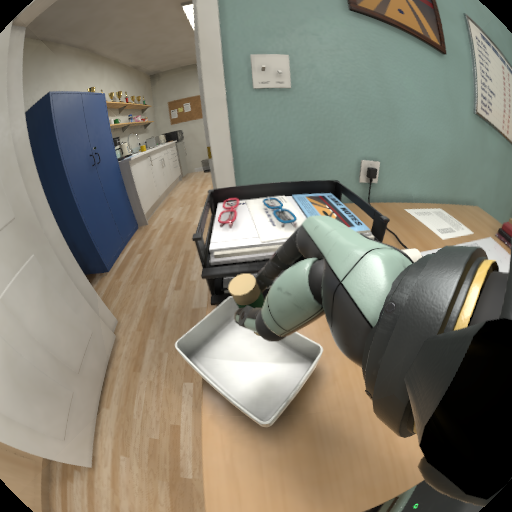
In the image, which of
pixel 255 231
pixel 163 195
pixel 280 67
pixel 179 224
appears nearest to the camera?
pixel 255 231

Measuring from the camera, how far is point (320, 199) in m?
0.45

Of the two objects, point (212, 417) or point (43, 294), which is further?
point (43, 294)

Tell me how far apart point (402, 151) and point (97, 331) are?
1.78 meters

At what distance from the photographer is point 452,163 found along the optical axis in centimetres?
59.0

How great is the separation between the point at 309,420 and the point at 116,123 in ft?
11.50

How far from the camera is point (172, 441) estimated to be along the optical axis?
2.024 ft

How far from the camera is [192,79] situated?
126.95 inches

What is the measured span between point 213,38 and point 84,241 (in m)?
1.90

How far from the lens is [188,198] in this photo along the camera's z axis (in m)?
3.04

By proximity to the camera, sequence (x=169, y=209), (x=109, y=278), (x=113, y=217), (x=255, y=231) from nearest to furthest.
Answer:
(x=255, y=231), (x=109, y=278), (x=113, y=217), (x=169, y=209)

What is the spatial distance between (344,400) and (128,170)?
2669 mm

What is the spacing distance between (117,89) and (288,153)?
362.7cm

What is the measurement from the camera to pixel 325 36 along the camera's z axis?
13.22 inches

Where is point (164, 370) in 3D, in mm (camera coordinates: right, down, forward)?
(-508, 636, 934)

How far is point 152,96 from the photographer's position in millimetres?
3298

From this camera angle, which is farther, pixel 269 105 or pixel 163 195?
pixel 163 195

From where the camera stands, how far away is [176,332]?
1.14m

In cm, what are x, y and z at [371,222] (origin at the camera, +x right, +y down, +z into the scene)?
(36.0, -10.4, 56.2)

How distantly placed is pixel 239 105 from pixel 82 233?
5.856 feet

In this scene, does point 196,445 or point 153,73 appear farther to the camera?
point 153,73

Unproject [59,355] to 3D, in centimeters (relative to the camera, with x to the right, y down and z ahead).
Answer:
(-92.9, 47.0, 56.0)

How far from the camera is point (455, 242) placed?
44.8 centimetres
